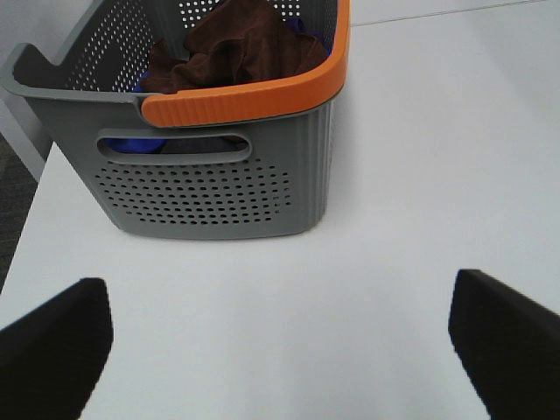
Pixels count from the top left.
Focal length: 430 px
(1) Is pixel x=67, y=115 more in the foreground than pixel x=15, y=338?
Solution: no
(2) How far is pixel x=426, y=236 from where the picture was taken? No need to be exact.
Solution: 422 millimetres
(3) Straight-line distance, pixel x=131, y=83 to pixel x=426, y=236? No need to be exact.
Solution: 391 millimetres
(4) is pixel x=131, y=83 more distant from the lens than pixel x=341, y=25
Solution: yes
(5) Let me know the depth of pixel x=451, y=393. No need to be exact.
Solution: 327 millimetres
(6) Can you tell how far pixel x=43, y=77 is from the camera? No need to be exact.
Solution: 366 millimetres
